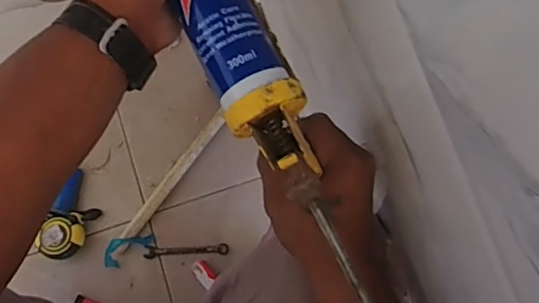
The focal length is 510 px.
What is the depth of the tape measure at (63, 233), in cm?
81.9
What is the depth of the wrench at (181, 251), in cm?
82.6
